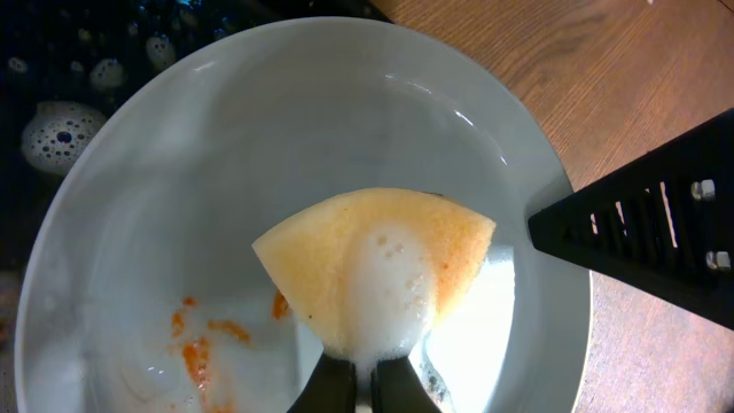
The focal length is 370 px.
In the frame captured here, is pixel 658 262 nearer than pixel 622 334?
Yes

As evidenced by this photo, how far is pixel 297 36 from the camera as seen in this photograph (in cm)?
12.7

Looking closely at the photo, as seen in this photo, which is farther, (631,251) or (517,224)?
(517,224)

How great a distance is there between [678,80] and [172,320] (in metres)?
0.417

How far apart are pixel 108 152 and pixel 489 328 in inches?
6.32

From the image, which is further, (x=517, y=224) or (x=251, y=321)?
(x=517, y=224)

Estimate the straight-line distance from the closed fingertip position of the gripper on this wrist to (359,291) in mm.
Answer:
21

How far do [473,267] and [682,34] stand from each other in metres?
0.397

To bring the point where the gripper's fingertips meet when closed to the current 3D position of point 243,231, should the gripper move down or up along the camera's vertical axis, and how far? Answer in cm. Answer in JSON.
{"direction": "up", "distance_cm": 2.5}

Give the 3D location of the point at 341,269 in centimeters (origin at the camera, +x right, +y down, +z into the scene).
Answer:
(-0.6, 1.4, 8.3)

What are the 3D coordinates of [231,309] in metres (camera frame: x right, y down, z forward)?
(-0.047, 0.035, 0.127)

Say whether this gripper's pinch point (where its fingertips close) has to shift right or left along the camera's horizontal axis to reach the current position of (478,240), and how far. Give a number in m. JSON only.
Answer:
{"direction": "right", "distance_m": 0.029}

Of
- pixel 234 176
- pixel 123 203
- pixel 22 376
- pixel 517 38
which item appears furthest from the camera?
pixel 517 38

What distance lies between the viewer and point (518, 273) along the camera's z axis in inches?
6.94

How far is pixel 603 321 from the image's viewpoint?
0.756ft

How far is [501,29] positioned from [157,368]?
23.3 cm

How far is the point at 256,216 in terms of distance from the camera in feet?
0.442

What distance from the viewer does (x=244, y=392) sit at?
125 millimetres

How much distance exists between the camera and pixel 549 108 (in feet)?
0.749

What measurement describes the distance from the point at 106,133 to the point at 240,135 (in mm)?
42

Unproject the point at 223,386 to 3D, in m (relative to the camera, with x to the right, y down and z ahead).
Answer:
(-0.048, 0.059, 0.122)

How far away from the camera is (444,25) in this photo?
0.193 meters

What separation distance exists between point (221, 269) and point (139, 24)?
85 mm

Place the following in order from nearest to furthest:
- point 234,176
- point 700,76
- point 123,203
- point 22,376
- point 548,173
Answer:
point 22,376, point 123,203, point 234,176, point 548,173, point 700,76

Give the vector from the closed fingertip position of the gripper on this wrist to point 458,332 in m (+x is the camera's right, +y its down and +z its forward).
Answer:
(0.041, 0.021, 0.068)

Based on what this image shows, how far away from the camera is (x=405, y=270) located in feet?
0.277

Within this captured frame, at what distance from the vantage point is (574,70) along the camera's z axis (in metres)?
0.246
